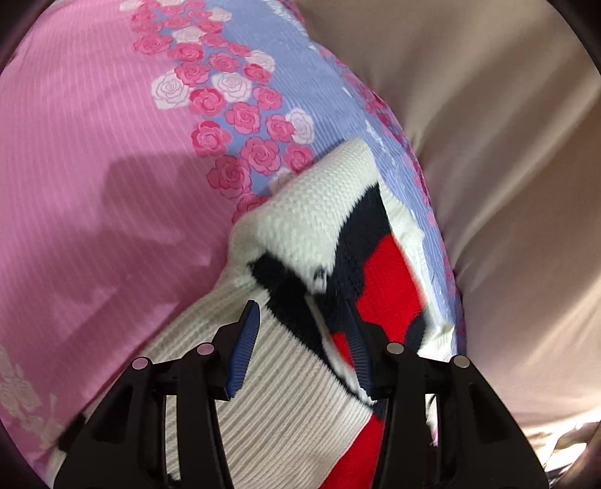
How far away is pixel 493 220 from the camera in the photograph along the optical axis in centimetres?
30.6

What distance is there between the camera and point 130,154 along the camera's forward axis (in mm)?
99

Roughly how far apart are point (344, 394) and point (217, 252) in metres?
0.150

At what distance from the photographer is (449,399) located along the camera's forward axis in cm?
5.3

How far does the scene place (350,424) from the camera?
160mm

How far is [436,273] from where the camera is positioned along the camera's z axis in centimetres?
34.9

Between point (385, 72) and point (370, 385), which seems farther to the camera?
point (385, 72)

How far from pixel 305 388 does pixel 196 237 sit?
12.1cm

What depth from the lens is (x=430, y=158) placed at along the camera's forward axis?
362mm

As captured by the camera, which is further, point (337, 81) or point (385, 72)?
point (385, 72)

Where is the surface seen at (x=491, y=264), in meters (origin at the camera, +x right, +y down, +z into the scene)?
(0.371, 0.037, 0.335)

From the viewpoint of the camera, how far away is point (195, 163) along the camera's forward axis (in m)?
0.126

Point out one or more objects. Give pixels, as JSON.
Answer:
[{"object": "pink rose-print bedspread", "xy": [94, 158]}]

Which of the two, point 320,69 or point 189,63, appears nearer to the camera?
point 189,63

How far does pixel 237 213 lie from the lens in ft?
0.459

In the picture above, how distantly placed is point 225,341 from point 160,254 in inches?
2.38

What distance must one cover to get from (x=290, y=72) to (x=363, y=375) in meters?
0.266

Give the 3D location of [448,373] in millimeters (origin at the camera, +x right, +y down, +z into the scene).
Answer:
(54, 47, 62)
